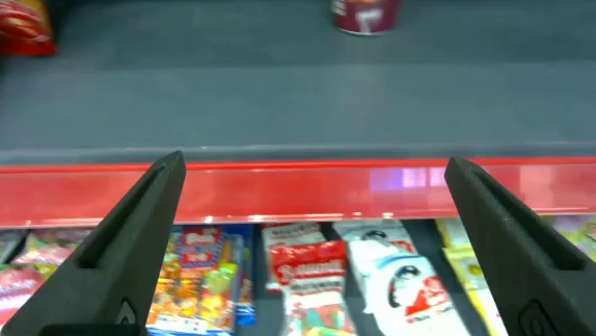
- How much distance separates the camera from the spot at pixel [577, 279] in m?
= 0.076
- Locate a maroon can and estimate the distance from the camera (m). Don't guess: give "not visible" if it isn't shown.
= [369, 8], 0.315 metres
